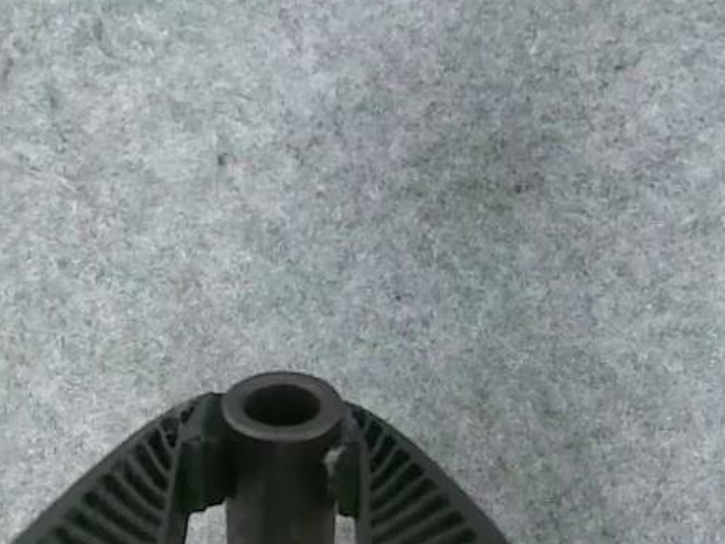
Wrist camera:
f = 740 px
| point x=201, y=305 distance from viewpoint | 0.268m. |
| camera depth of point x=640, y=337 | 0.259m. |
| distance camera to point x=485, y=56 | 0.276m. |
